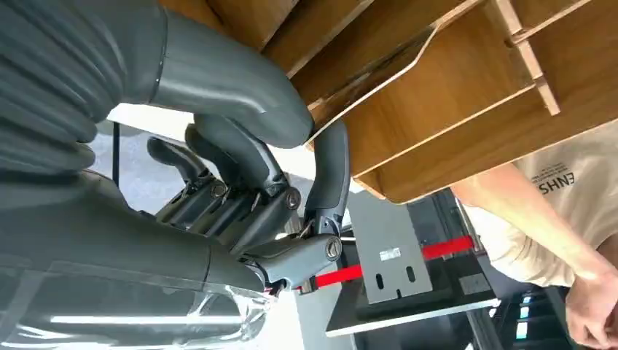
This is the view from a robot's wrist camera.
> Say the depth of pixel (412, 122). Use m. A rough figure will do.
That's 0.16 m.
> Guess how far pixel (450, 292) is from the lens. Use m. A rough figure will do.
I'd say 0.89 m.
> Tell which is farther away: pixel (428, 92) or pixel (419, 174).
Pixel (419, 174).
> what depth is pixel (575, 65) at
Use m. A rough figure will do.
Around 0.15 m.
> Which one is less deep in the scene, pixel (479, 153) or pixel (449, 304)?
Pixel (479, 153) is closer.
